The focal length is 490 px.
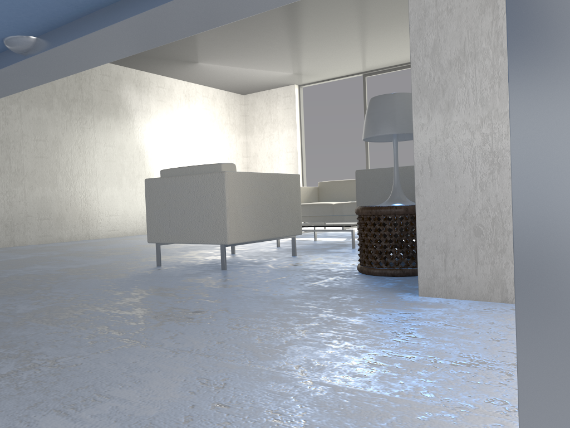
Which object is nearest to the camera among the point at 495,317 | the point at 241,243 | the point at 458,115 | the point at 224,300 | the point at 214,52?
the point at 495,317

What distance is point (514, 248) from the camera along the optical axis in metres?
0.54

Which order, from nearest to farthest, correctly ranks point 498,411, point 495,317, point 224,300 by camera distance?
1. point 498,411
2. point 495,317
3. point 224,300

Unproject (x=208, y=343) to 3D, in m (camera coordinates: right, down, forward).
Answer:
(-0.22, 0.37, 1.40)

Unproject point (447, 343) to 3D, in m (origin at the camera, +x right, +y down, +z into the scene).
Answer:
(0.43, 0.34, 1.31)

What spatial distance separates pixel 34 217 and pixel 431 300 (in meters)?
5.66

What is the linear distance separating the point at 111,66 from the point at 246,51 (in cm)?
200

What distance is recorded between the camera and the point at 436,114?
1.88 metres

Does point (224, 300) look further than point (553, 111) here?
Yes

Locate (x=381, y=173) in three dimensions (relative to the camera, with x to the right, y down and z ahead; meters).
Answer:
(0.63, -0.27, 3.20)

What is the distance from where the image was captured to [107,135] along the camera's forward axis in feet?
23.1

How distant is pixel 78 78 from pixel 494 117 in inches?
246

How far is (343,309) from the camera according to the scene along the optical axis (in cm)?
177

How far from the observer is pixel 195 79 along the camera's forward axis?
8.22m

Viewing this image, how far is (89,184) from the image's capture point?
6787 mm

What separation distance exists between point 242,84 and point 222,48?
2011mm

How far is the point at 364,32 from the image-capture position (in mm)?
6236

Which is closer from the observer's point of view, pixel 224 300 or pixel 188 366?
pixel 188 366

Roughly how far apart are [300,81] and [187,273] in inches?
250

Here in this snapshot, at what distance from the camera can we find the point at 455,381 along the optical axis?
104 centimetres

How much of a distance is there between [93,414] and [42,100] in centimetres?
625

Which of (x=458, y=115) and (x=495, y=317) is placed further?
(x=458, y=115)

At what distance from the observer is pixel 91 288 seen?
2470 millimetres
